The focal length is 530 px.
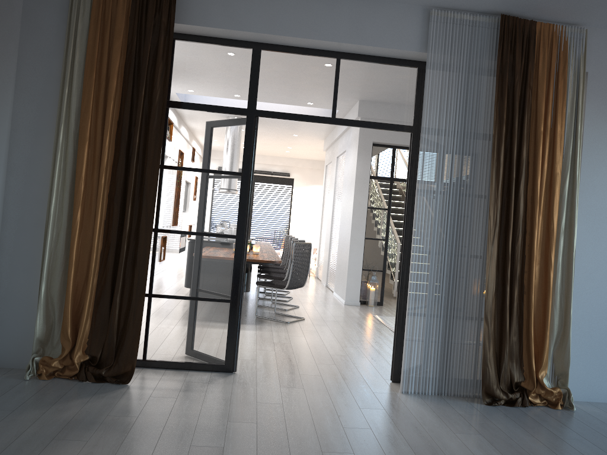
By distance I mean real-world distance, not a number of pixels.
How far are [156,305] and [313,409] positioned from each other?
152 cm

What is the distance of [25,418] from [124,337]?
87 cm

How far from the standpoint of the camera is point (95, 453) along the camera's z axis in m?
2.66

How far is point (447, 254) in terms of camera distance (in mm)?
4181

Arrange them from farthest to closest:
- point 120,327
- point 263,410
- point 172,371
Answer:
1. point 172,371
2. point 120,327
3. point 263,410

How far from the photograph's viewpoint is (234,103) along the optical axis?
429 centimetres

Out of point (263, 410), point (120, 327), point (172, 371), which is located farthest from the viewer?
point (172, 371)

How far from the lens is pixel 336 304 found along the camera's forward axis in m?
8.48

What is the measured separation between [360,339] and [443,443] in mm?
2785

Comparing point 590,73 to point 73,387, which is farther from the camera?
point 590,73

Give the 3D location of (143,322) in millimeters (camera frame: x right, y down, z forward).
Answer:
(-1277, 871, 4202)

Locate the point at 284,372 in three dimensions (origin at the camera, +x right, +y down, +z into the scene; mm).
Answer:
(-161, 1328, 4399)

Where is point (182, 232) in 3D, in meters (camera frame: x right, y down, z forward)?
(-0.98, 0.15, 4.23)

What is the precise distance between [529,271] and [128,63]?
3467 mm

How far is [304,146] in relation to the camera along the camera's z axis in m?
14.1

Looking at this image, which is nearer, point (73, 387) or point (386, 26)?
point (73, 387)

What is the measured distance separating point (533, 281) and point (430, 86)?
5.69 ft

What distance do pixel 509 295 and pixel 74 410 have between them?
3.16m

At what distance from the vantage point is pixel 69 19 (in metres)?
3.93

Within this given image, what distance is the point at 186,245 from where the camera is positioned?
4240mm

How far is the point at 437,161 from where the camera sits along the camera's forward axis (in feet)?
13.6

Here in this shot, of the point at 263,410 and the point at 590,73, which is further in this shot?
the point at 590,73

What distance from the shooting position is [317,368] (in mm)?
4612
